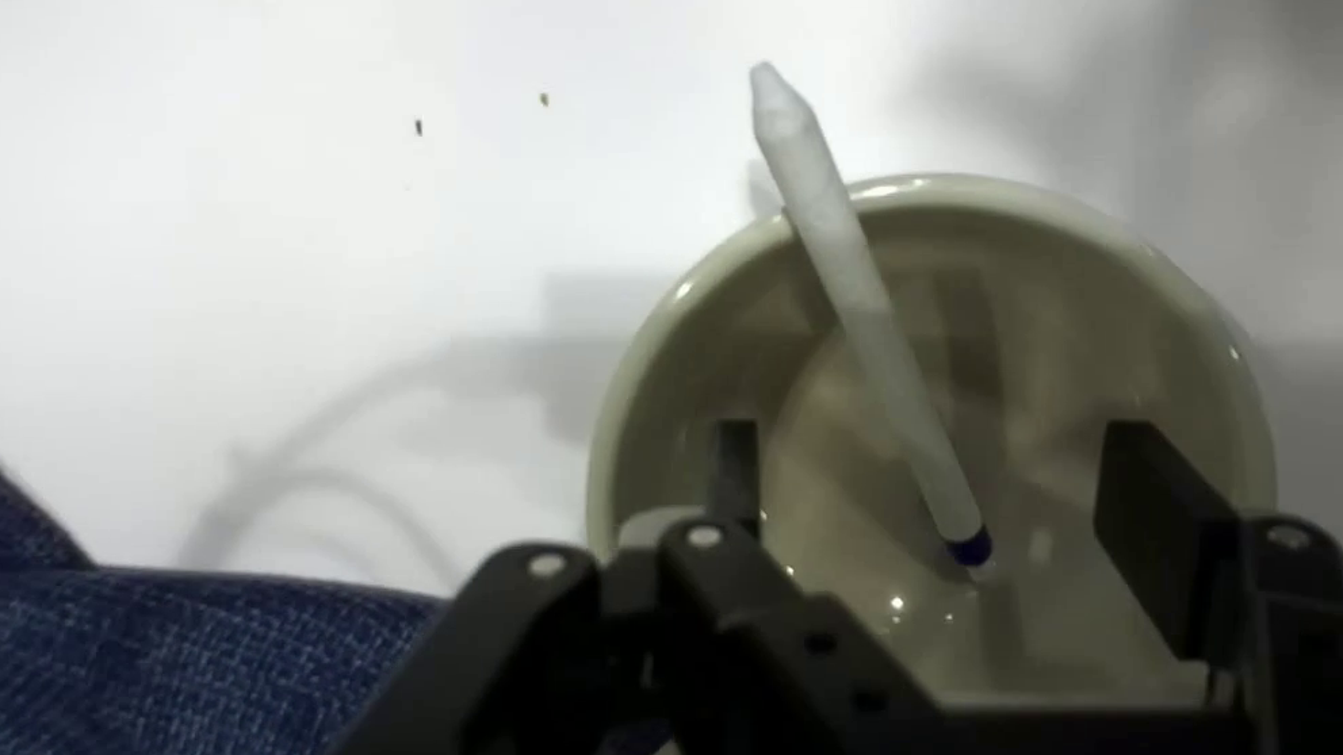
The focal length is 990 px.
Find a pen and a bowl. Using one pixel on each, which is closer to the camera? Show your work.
Pen: pixel (868, 305), depth ~ 18.8 cm
Bowl: pixel (1062, 309), depth ~ 21.9 cm
Comparison: 18.8 < 21.9
Answer: pen
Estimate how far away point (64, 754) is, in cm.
25.0
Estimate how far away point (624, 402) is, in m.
0.200
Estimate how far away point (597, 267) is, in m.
0.241
